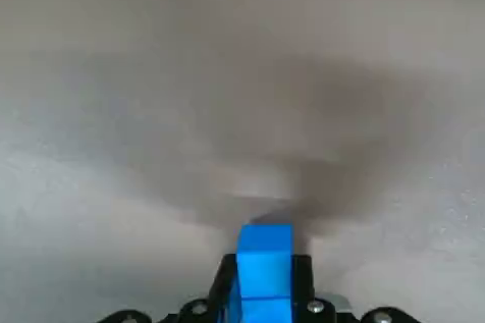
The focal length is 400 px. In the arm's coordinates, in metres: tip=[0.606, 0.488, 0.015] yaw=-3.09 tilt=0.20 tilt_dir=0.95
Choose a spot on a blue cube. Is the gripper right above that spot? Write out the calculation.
Blue cube: at (265, 269)
Going straight down, the gripper lands at: (270, 271)
Error right in the picture ≈ 0.002 m
Error up in the picture ≈ 0.012 m
Picture right, in the arm's axes = (cos(yaw), sin(yaw)) = (cos(-3.09), sin(-3.09)) = (-0.999, -0.052)
Picture up, in the arm's axes = (-sin(yaw), cos(yaw)) = (0.052, -0.999)
Move = error right * picture right + error up * picture up = 0.002 * (-0.999, -0.052) + 0.012 * (0.052, -0.999) = (-0.001, -0.012) m
Target = tip + move = (0.606, 0.488) + (-0.001, -0.012) = (0.605, 0.476) m
Distance to move = sqrt((-0.001)^2 + (-0.012)^2) = 0.012 m
Lined up (within 0.02 m)? 0.012 < 0.02, so yes
